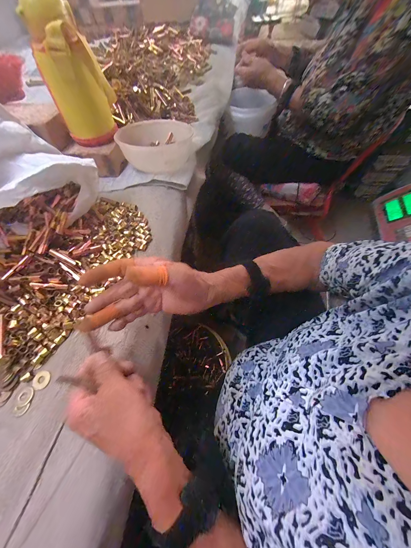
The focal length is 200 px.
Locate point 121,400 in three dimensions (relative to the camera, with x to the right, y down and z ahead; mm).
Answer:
(-79, 119, 189)

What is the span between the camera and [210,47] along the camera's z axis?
2.299ft

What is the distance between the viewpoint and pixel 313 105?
1.812 ft

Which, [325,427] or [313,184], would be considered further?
[313,184]

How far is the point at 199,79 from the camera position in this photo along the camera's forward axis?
0.651 m

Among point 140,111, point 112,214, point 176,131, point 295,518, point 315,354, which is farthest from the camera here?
point 140,111

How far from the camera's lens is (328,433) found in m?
0.159

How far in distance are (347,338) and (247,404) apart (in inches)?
6.00

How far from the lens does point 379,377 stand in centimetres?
15.9

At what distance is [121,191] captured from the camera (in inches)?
16.26

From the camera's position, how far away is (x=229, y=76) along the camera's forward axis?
2.267 feet

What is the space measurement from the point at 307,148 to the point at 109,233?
715 mm

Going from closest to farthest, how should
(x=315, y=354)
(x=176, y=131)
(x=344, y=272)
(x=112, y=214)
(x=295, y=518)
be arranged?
(x=295, y=518) < (x=315, y=354) < (x=344, y=272) < (x=112, y=214) < (x=176, y=131)

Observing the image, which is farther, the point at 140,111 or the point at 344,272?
the point at 140,111

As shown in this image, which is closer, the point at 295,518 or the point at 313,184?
the point at 295,518

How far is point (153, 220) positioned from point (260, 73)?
585 millimetres

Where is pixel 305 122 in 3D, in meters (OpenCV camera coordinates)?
(0.310, -0.466, 0.623)

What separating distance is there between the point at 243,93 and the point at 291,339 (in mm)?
844

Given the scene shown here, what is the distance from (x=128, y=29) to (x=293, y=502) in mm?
1386

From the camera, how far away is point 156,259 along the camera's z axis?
228 mm

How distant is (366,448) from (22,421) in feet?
1.102

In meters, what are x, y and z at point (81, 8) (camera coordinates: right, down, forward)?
(-0.471, -1.012, 0.769)

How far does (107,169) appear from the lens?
16.48 inches
